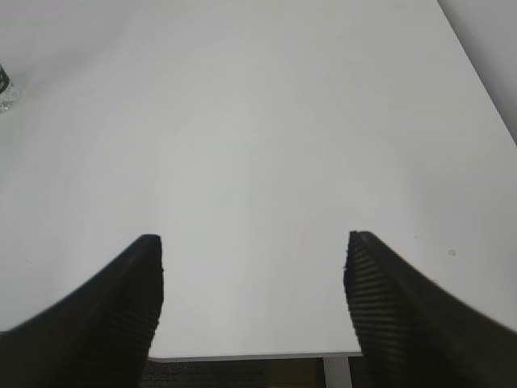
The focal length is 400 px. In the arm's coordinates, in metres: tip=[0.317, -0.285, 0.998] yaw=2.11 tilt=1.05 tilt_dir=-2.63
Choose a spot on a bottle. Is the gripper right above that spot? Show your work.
Bottle: at (5, 90)
Spot straight below the gripper: below the picture
Gap right in the picture: about -0.262 m
Gap up in the picture: about 0.294 m
Picture right, in the arm's axes = (cos(yaw), sin(yaw)) = (cos(2.11), sin(2.11)) = (-0.513, 0.858)
Picture up, in the arm's axes = (-sin(yaw), cos(yaw)) = (-0.858, -0.513)
Move = gap right * picture right + gap up * picture up = -0.262 * (-0.513, 0.858) + 0.294 * (-0.858, -0.513) = (-0.118, -0.376) m
Target = tip + move = (0.317, -0.285) + (-0.118, -0.376) = (0.199, -0.661) m
Length of the move = sqrt((-0.118)^2 + (-0.376)^2) = 0.394 m
Lined up (within 0.02 m)? 0.394 >= 0.02, so no
